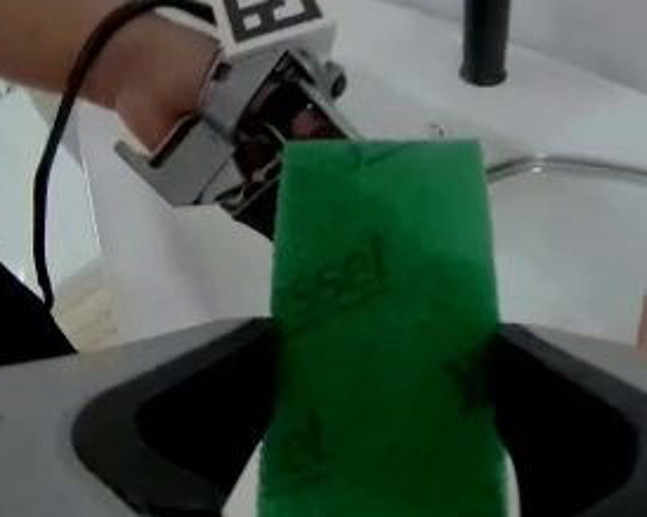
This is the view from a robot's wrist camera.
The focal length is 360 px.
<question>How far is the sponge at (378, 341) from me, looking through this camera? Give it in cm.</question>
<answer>11.1 centimeters.</answer>
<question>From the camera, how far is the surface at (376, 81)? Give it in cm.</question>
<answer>32.0 centimeters.</answer>
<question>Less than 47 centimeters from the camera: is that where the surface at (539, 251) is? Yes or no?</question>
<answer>Yes.</answer>
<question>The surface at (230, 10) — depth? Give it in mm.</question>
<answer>167 millimeters.</answer>
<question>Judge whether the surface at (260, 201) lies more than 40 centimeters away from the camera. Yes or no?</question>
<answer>No.</answer>
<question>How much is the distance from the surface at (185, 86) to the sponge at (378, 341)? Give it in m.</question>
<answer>0.166 meters.</answer>
